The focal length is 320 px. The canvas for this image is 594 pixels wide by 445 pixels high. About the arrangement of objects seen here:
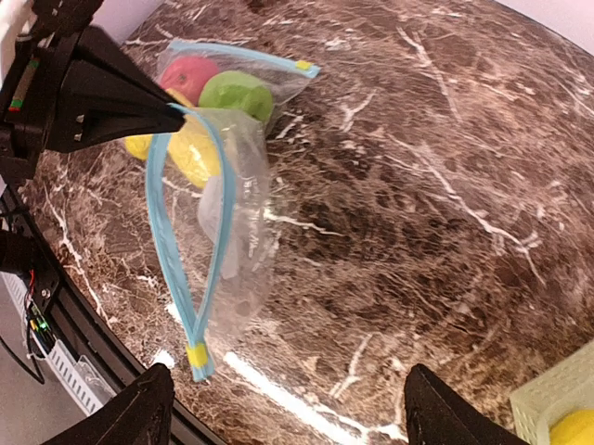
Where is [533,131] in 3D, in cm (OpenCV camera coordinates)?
(28.6, -10.7, 28.5)

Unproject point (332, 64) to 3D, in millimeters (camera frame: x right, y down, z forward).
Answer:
(55, -198, 361)

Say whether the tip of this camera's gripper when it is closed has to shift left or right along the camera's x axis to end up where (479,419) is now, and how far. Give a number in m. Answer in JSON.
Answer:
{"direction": "right", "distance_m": 0.046}

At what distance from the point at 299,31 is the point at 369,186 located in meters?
0.253

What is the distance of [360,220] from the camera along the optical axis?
0.993ft

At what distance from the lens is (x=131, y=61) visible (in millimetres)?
139

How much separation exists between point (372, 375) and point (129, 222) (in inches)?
12.69

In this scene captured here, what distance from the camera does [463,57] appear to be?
328 millimetres

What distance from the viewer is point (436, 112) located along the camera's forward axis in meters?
0.316

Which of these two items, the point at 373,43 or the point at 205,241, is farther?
the point at 373,43

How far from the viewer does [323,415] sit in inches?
10.18

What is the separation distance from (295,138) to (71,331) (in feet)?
1.243

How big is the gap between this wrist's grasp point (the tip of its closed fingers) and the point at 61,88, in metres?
0.151

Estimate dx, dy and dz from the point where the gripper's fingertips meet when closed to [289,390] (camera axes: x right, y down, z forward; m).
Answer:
(0.000, 0.106, 0.178)

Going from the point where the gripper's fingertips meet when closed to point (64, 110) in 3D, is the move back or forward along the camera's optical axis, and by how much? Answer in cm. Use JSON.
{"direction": "forward", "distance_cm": 2.6}

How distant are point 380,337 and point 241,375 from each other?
5.44 inches

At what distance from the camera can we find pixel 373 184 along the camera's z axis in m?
0.309

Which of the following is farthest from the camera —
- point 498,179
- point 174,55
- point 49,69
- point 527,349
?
point 174,55

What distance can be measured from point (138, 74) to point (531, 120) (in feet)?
1.305

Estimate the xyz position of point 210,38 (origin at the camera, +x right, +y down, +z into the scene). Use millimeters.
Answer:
(-121, -285, 424)

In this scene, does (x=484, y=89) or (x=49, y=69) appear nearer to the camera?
(x=49, y=69)

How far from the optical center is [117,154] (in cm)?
39.8

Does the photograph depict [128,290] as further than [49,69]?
Yes

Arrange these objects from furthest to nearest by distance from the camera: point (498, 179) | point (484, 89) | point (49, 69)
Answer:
point (484, 89), point (498, 179), point (49, 69)

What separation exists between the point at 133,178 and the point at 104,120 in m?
0.237

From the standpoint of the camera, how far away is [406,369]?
0.256m

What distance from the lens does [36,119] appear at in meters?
0.100
